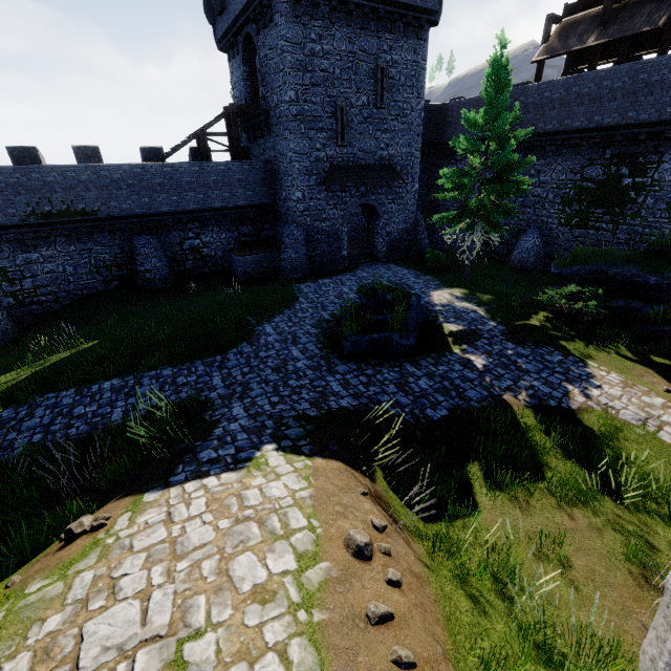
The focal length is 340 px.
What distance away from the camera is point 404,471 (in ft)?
23.2

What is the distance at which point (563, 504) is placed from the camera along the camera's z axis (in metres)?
6.50

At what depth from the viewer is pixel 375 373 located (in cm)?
1034

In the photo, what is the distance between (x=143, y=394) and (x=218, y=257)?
1432 centimetres

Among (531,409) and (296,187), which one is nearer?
(531,409)

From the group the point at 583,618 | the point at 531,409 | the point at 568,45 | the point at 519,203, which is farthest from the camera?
the point at 519,203

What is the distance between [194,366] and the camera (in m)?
11.6

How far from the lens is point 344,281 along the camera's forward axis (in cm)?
2005

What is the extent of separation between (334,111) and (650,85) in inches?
599

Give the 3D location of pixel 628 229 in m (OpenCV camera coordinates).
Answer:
(15.74, -5.71, 18.02)

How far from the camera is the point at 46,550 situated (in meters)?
4.39

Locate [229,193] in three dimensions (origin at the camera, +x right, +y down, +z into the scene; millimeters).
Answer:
(-6651, -8879, 20969)

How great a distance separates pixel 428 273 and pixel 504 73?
33.0ft

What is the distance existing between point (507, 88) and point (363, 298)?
11.4m

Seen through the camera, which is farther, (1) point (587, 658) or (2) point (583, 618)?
(2) point (583, 618)

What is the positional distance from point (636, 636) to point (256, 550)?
5.17 metres

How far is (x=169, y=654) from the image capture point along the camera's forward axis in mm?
2516

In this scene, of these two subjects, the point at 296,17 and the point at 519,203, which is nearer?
the point at 296,17

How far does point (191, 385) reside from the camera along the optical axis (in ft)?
34.6

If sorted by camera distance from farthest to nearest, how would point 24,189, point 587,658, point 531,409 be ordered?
point 24,189 > point 531,409 > point 587,658

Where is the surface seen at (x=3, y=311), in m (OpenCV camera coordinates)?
(-17.17, -1.22, 17.36)

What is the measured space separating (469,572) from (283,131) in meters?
21.3

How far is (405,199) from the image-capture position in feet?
79.3
